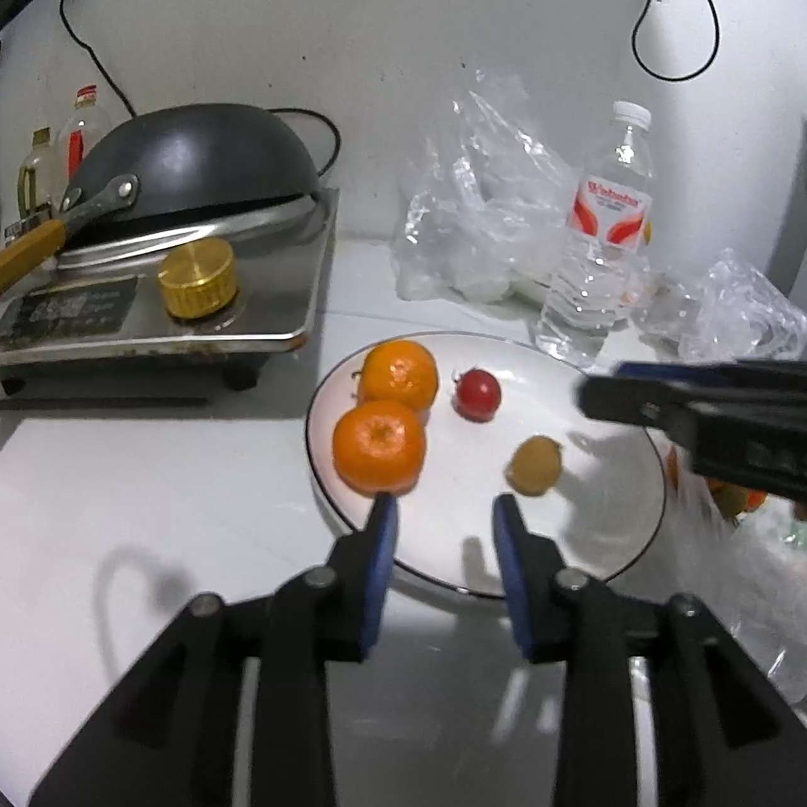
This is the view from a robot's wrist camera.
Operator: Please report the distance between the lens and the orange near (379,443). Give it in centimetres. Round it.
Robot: 15 cm
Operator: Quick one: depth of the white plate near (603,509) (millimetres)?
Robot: 175 mm
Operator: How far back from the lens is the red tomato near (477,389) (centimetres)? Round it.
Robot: 21 cm
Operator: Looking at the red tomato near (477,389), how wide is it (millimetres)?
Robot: 25 mm
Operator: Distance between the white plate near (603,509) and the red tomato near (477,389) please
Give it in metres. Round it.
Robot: 0.09 m
